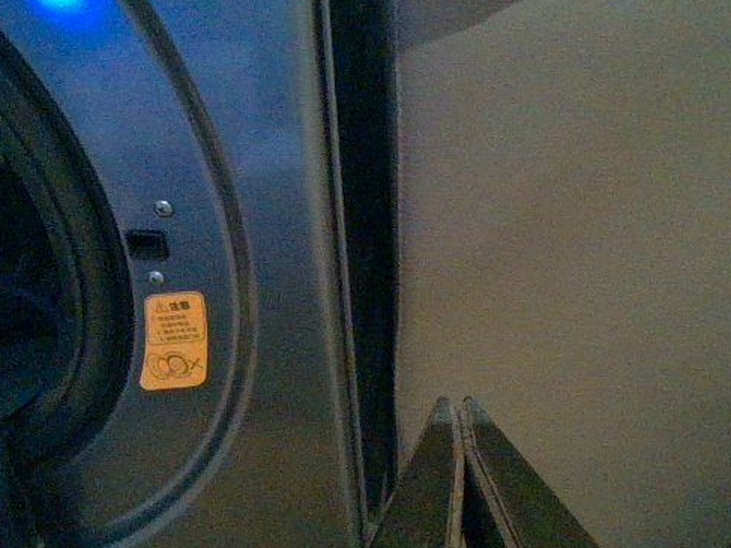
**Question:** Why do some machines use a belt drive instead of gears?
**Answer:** Belts run quietly, need no lubrication and can absorb shock between shafts that are far apart.

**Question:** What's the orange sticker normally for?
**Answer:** It warns users about safe use of the machine.

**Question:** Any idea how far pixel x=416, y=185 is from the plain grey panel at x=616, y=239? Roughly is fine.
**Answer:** distance from pixel x=416, y=185 to the plain grey panel at x=616, y=239 is roughly 10 cm

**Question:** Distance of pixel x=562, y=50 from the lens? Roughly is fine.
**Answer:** Looking through the camera, pixel x=562, y=50 is about 24 cm away.

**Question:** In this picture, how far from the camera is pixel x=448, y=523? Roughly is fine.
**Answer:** Seen from the camera, pixel x=448, y=523 lies at a depth of 7 cm.

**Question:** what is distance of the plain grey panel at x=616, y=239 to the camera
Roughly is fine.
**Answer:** Seen from the camera, the plain grey panel at x=616, y=239 lies at a depth of 29 cm.

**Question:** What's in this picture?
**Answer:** A dim, grainy close-up of the front of a grey front-loading laundry machine with an orange warning sticker, next to a plain beige surface, with dark gripper fingers at the bottom.

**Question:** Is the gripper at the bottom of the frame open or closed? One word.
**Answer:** Closed

